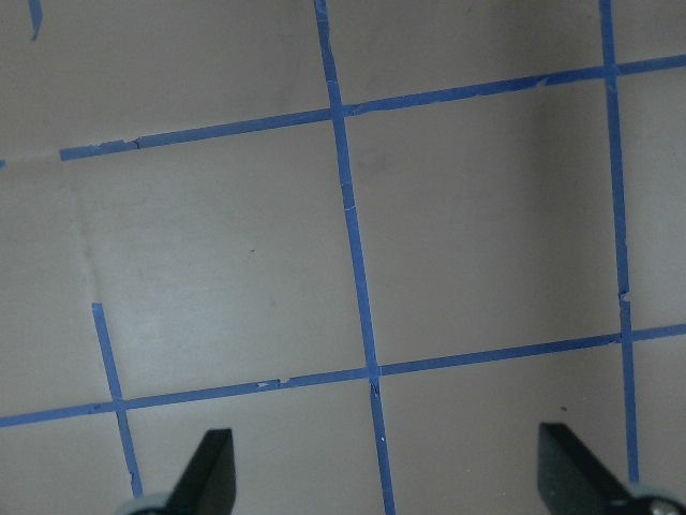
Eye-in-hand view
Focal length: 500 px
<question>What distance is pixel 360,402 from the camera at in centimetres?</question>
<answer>47.8</answer>
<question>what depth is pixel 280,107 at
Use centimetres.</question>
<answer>43.6</answer>
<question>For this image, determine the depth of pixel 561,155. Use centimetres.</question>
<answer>44.0</answer>
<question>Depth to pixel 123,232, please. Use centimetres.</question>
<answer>45.5</answer>
